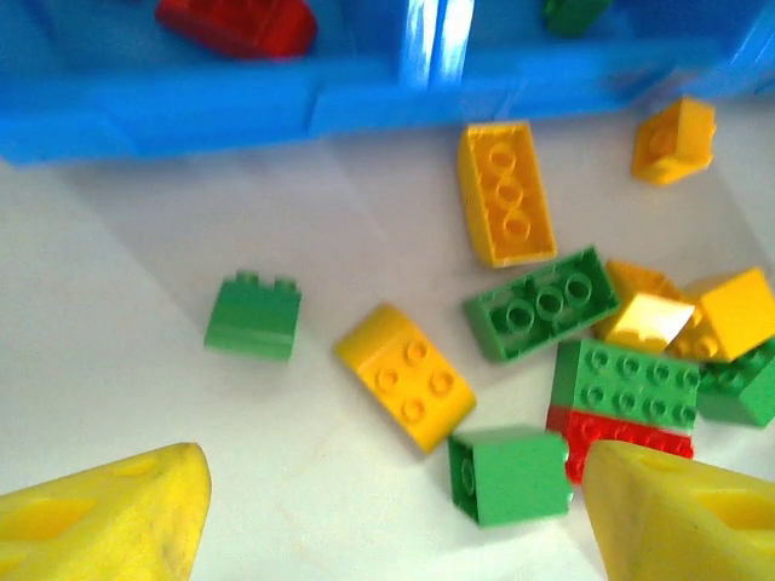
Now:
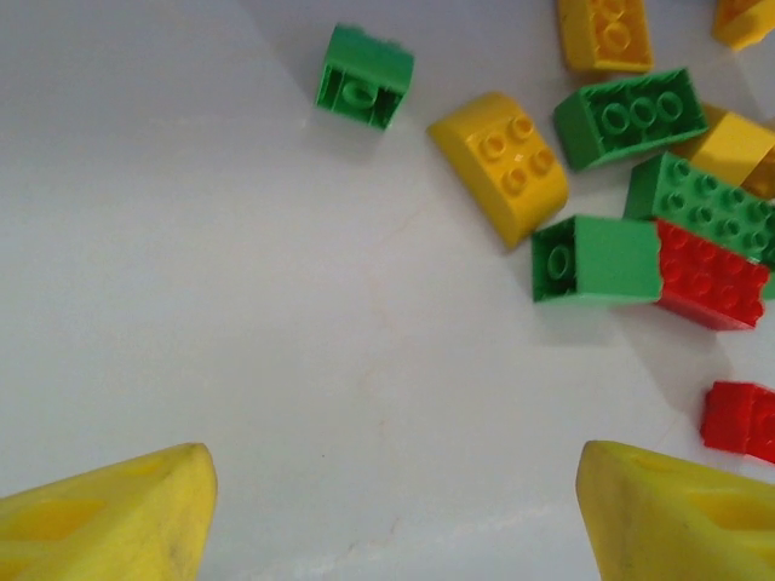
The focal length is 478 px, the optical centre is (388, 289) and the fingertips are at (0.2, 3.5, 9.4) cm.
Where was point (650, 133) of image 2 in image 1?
[559, 323]
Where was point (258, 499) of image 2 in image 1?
out of view
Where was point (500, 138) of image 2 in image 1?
[394, 371]
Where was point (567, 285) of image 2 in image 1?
[474, 508]
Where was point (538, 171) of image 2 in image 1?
[438, 392]
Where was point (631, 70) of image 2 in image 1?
[534, 262]
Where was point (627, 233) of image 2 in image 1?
[528, 454]
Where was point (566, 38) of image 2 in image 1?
[470, 226]
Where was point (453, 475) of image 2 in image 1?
out of view
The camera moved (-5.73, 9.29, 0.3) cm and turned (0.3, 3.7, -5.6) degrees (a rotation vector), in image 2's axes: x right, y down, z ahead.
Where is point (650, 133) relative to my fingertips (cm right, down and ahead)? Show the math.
In image 1: (559, 323)
Lens distortion: small
Without the rotation = (559, 323) rotated by (-0.3, -3.7, 5.6) degrees = (521, 340)
Parallax in y = 340 − 133 = 207 px
Pixels from centre = 340 − 289 = 51 px
Depth = (focal length × move down − pixels from centre × move ahead) / parallax = (478 × 9.29 − 51 × 0.3) / 207 = (4440.62 − 15.3) / 207 = 4425.32 / 207 = 21.4 cm
Right of the camera ≈ 11.9 cm
Down from the camera ≈ -7.1 cm
From the fingertips = (right, down, depth) − fingertips = (11.9, -7.1, 21.4) − (0.2, 3.5, 9.4) = (11.7, -10.6, 12.0) cm
Between the fingers? no
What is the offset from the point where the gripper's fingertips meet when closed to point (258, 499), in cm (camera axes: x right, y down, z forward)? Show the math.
In image 1: out of view, so can't triangulate
Depth by eye ≈ 16.8 cm
Right of the camera = (x − centre x) × depth / focal length = (258 − 388) × 16.8 / 478 = -4.6 cm
Down from the camera = (y − centre y) × depth / focal length = (499 − 289) × 16.8 / 478 = 7.4 cm
From the fingertips = (right, down, depth) − fingertips = (-4.6, 7.4, 16.8) − (0.2, 3.5, 9.4) = (-4.8, 3.9, 7.4) cm
Between the fingers? no
